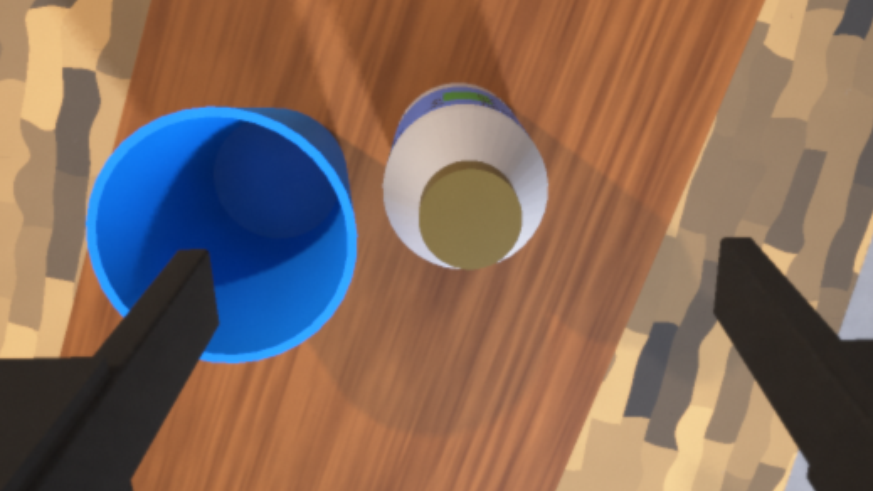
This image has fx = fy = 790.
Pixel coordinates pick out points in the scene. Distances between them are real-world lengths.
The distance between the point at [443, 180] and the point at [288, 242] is 14cm.
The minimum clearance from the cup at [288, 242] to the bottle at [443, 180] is 1cm.
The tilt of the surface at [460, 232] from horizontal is 0 deg.
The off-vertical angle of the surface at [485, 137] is 32 deg.
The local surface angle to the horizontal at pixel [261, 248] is 82 deg.
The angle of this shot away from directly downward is 18 deg.
